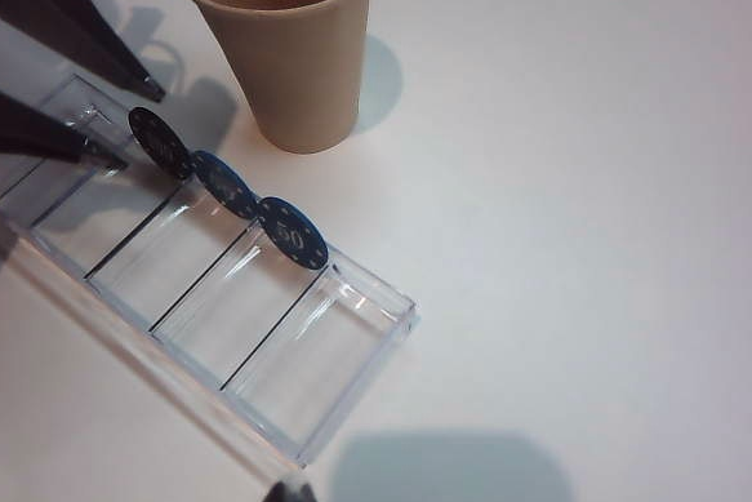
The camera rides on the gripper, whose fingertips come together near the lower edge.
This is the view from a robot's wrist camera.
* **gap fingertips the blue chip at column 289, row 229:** 16 cm
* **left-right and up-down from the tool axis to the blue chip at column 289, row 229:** 2 cm left, then 4 cm down
